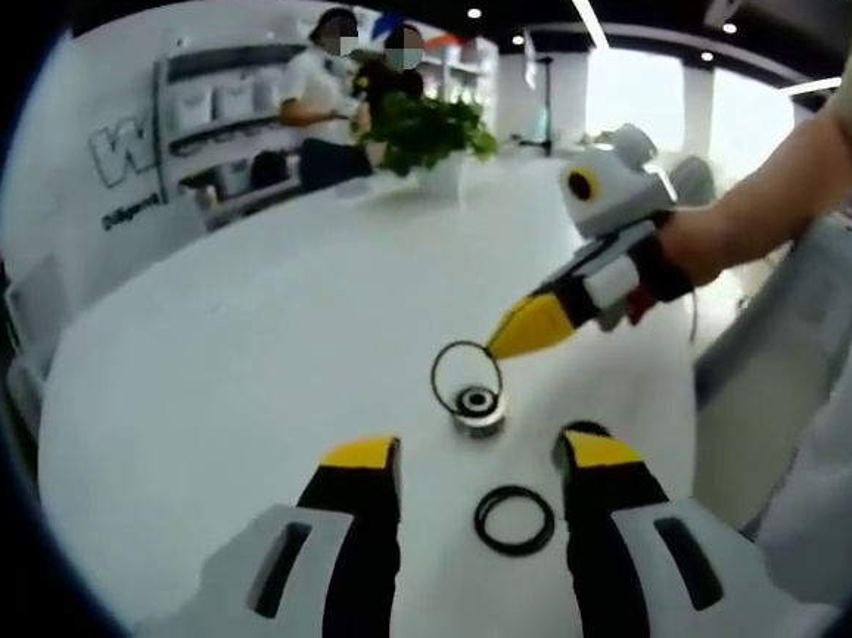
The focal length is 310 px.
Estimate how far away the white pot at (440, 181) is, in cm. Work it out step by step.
Physical size ≈ 12.3 cm
Edges: (417, 175), (462, 175)
Apparent size = 462 - 417 = 45 px
Distance from the camera = focal length * physical size / apparent size = 310 * 12.3 / 45 = 84.7 cm
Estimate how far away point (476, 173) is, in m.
1.20
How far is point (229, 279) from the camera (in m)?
0.45
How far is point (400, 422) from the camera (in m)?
0.22
